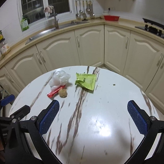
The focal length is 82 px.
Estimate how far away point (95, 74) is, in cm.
30.2
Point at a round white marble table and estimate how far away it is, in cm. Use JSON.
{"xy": [106, 111], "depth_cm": 20.3}
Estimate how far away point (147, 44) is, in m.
0.591
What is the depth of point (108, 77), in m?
0.290
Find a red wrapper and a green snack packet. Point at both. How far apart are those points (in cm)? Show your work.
Red wrapper: pixel (55, 91), depth ≈ 24.4 cm
Green snack packet: pixel (86, 81), depth ≈ 25.9 cm
Difference in the image plane ≈ 10.8 cm
Depth difference = 25.9 - 24.4 = 1.5 cm
Total distance = √(difference in the image plane² + depth difference²) = √(10.8² + 1.5²) = 10.9 cm
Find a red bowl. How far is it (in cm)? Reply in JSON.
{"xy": [111, 17], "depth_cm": 90.3}
